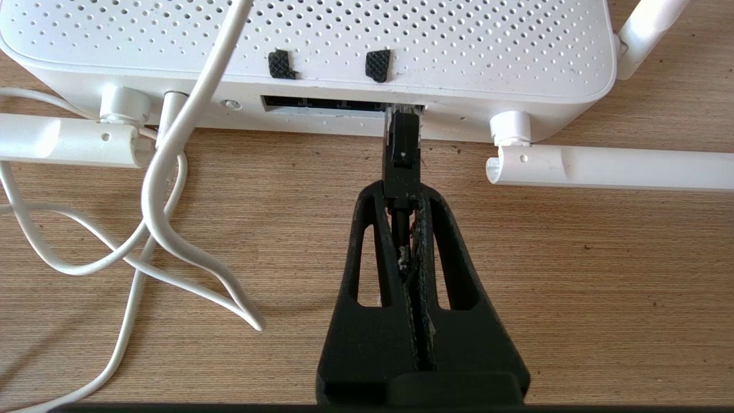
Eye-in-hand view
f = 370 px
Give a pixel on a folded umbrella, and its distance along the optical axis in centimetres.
Not in the image
Give a pixel on the router, and its distance along the optical axis in centimetres.
(321, 40), 12 cm
Along the viewing direction, how far away is the surface at (241, 129)? Use centimetres. Leave out the unit.
15
the depth at the surface at (160, 19)? Use centimetres. Leave out the unit.
12
